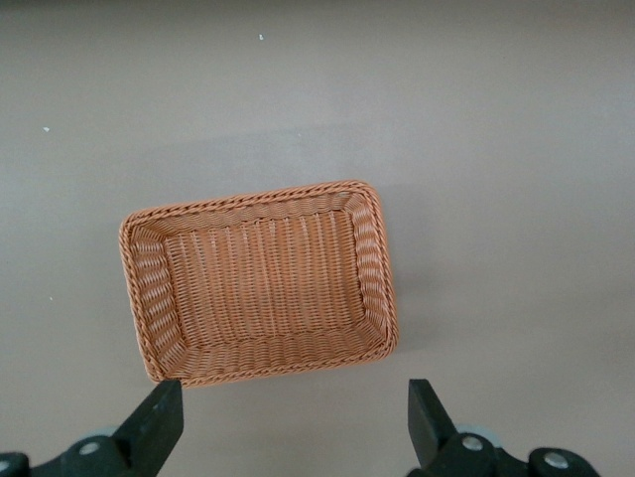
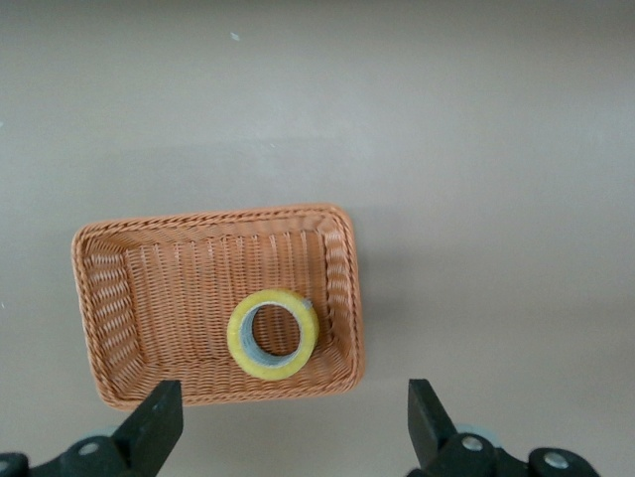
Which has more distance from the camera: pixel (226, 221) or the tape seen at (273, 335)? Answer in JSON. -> {"result": "tape seen at (273, 335)"}
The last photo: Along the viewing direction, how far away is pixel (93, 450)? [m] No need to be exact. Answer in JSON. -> {"result_m": 0.10}
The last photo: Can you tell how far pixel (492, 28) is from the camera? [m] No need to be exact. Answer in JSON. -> {"result_m": 0.50}
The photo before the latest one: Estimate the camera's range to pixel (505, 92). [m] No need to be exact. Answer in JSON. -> {"result_m": 0.55}
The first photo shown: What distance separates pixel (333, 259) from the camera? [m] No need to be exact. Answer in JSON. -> {"result_m": 0.56}
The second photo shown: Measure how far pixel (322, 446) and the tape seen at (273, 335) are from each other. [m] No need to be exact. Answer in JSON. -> {"result_m": 0.19}
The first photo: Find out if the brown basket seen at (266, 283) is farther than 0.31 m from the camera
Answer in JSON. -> {"result": true}
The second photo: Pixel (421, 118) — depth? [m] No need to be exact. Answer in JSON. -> {"result_m": 0.51}
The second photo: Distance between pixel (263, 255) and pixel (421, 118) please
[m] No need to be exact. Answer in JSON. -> {"result_m": 0.28}
